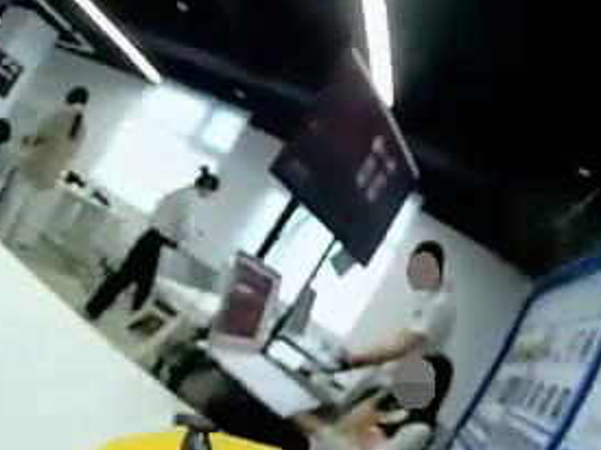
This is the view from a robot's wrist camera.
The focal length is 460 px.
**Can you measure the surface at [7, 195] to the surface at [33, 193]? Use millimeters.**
225 mm.

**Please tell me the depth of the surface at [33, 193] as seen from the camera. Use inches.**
128.9 in.

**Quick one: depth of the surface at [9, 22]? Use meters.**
4.822 m.

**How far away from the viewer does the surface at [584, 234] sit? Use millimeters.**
3537 mm.

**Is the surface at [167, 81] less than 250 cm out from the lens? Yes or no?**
No.

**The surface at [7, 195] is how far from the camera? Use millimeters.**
3167 mm.

